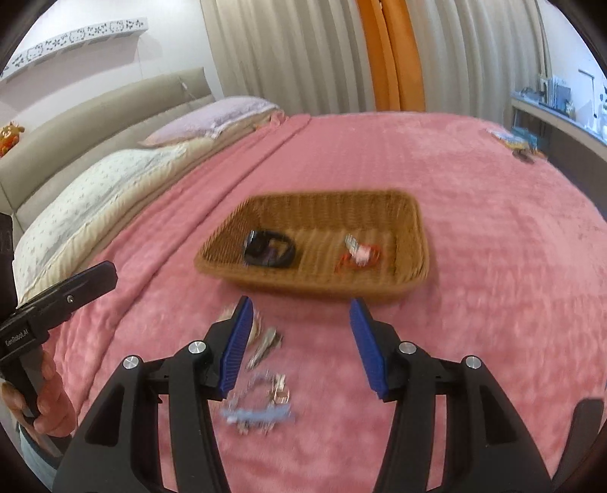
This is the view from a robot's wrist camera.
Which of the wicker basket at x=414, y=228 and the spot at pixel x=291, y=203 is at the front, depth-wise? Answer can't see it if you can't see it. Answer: wicker basket at x=414, y=228
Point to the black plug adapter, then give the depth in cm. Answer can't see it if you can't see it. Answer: can't see it
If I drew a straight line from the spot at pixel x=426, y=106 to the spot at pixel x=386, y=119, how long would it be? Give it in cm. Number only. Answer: 92.5
